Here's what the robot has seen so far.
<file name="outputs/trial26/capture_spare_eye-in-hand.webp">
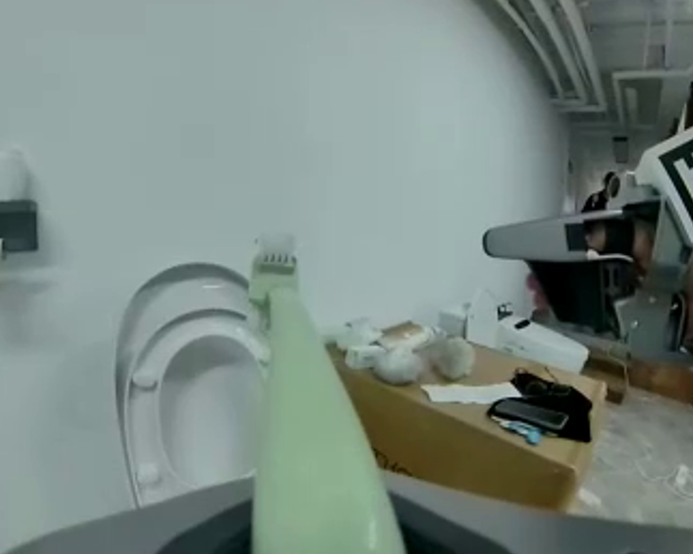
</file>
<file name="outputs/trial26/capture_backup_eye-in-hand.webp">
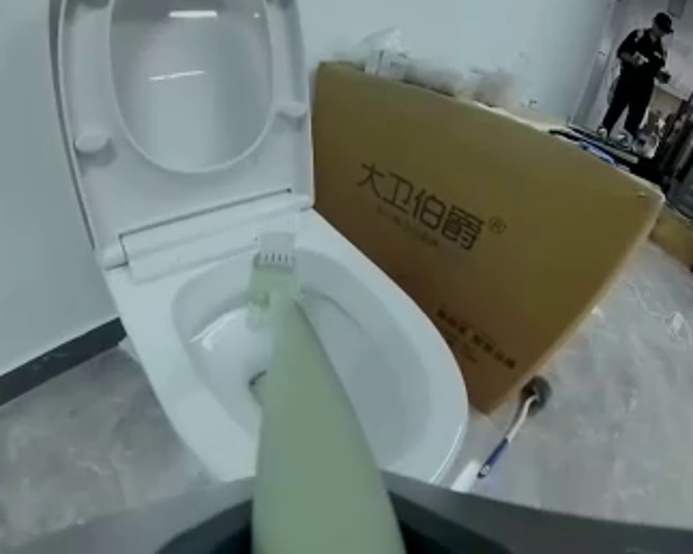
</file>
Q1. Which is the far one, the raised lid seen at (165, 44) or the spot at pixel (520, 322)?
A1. The spot at pixel (520, 322).

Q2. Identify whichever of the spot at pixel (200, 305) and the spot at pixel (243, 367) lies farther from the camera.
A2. The spot at pixel (243, 367).

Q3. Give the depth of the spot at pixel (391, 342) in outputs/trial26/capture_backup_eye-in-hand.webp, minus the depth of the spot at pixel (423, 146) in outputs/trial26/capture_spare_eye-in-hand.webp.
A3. -0.87 m.

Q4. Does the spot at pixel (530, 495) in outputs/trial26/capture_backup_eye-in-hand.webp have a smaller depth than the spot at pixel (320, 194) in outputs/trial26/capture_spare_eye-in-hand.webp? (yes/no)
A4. Yes.

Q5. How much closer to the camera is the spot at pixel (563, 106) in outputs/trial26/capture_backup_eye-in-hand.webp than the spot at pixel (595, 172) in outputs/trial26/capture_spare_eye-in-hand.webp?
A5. 1.28 m.

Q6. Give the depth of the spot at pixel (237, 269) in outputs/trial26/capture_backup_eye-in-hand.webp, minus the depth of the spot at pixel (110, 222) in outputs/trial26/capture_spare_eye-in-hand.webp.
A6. -0.11 m.

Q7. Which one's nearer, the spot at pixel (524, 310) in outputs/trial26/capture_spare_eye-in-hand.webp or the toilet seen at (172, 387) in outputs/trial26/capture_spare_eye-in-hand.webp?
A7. The toilet seen at (172, 387) in outputs/trial26/capture_spare_eye-in-hand.webp.

